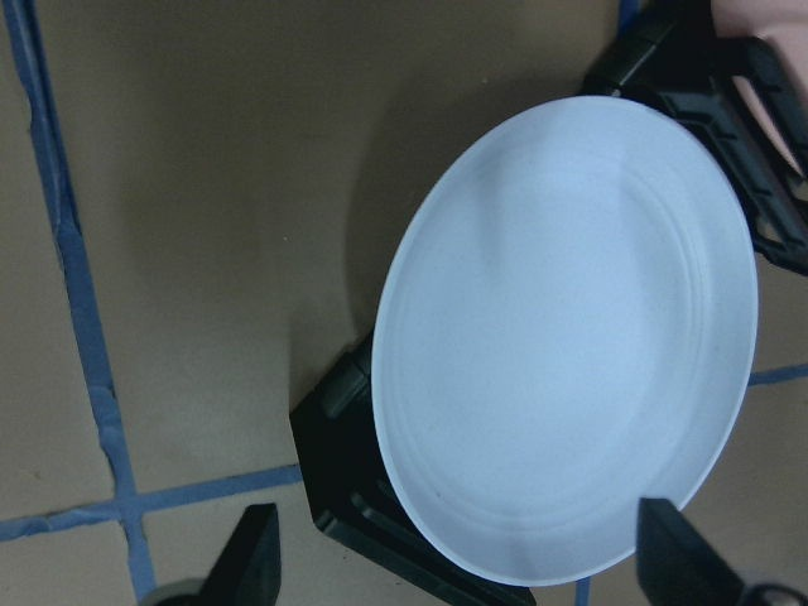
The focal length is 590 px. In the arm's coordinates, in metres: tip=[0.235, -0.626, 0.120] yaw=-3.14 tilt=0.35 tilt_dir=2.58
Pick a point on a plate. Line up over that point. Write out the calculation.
Plate: pixel (568, 318)
Going straight down, the gripper lands at: (385, 402)
Gap right in the picture ≈ 0.100 m
Gap up in the picture ≈ 0.012 m
Picture right, in the arm's axes = (cos(yaw), sin(yaw)) = (cos(-3.14), sin(-3.14)) = (-1.000, -0.002)
Picture up, in the arm's axes = (-sin(yaw), cos(yaw)) = (0.002, -1.000)
Move = gap right × picture right + gap up × picture up = 0.100 × (-1.000, -0.002) + 0.012 × (0.002, -1.000) = (-0.100, -0.012) m
New position = tip + move = (0.235, -0.626) + (-0.100, -0.012) = (0.135, -0.638) m
Length of the move = √((-0.100)² + (-0.012)²) = 0.101 m
Lined up before the move (within 0.02 m)? 0.101 ≥ 0.02, so no
